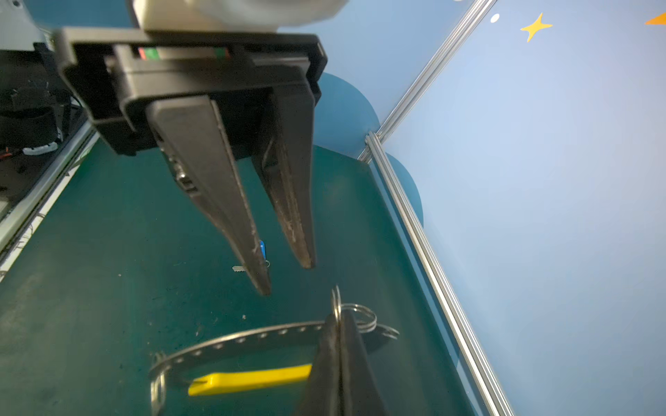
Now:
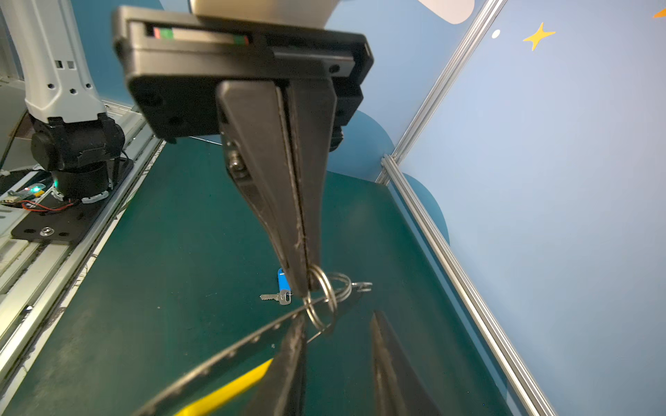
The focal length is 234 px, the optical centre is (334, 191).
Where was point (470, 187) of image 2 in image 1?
[449, 174]
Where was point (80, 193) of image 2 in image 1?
[20, 142]
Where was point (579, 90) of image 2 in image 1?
[565, 90]
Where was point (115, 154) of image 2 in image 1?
[63, 98]
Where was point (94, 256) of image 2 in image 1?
[40, 216]
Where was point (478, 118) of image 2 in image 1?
[465, 105]
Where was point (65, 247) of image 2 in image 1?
[3, 203]
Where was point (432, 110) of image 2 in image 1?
[421, 91]
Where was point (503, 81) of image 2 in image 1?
[494, 70]
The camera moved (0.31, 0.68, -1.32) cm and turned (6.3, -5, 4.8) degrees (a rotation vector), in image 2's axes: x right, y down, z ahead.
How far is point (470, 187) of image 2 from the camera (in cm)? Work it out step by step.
Same point in image 1: (449, 174)
Lens distortion: small
With the camera's turn undone = (449, 174) rotated by (-6.3, 5, -4.8) degrees = (474, 189)
Disparity in x = 474 - 470 = 4 px, too small to triangulate
Depth ~ 62.4 cm
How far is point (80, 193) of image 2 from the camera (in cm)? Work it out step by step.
Same point in image 1: (20, 142)
Lens distortion: small
With the camera's turn undone = (20, 142) rotated by (-6.3, 5, -4.8) degrees = (72, 194)
Disparity in x = 72 - 80 = -8 px, too small to triangulate
Depth ~ 37.4 cm
